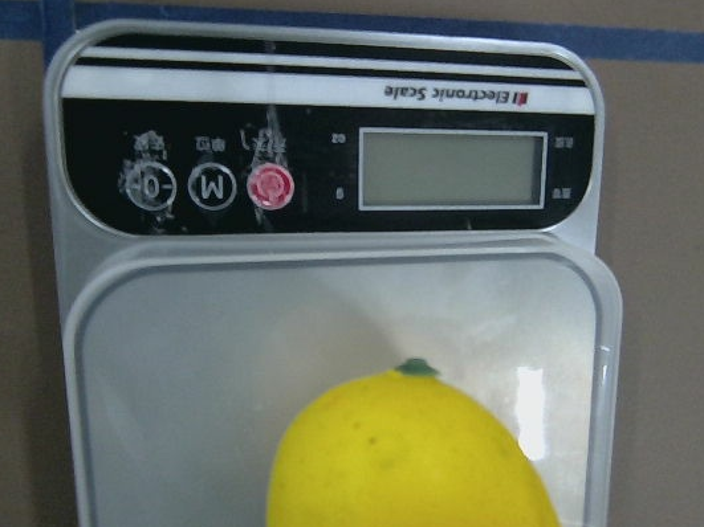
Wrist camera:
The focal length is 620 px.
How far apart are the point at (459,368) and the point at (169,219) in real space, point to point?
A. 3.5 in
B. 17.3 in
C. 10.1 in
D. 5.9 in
A.
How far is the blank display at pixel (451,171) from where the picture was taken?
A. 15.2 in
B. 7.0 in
B.
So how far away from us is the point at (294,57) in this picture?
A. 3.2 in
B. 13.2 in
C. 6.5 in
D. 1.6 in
C.
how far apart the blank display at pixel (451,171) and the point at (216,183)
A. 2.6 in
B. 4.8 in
A.
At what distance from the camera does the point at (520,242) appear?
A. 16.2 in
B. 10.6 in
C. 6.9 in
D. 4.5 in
C.
